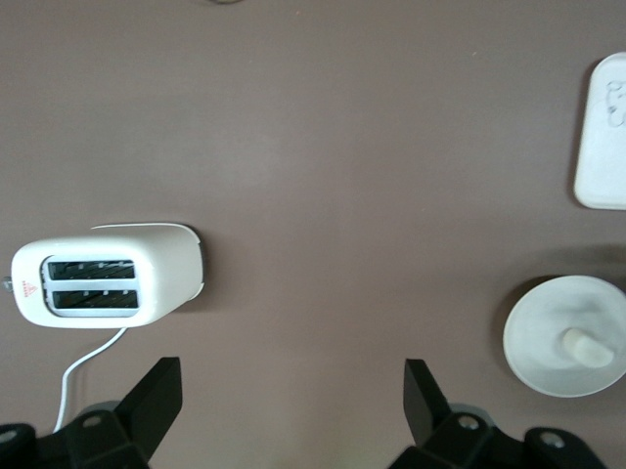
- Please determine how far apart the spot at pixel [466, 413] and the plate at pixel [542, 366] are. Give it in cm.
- About 62.0 cm apart.
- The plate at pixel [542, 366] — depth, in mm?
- The depth is 614 mm.
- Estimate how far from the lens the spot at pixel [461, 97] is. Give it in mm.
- Around 577 mm.
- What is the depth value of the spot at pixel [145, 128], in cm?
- The spot at pixel [145, 128] sits about 63.6 cm away.
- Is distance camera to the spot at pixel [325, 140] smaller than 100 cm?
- yes
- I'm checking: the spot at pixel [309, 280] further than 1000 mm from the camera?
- no
